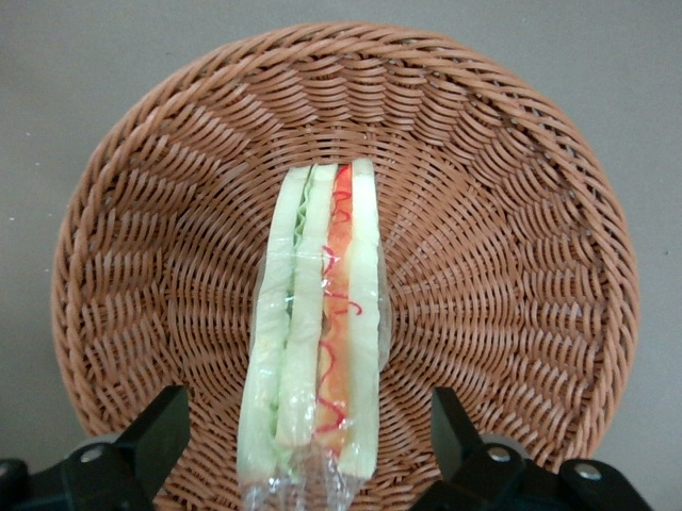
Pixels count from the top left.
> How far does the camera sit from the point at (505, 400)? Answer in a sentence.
The point at (505, 400) sits 25.2 cm from the camera.
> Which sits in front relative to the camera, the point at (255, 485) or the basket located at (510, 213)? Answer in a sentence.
For the point at (255, 485) versus the basket located at (510, 213), closer to the camera is the point at (255, 485).
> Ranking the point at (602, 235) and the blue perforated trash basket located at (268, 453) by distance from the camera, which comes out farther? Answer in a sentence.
There isn't a blue perforated trash basket in this view.
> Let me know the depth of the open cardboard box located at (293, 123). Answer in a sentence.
The camera can't see the open cardboard box from here.
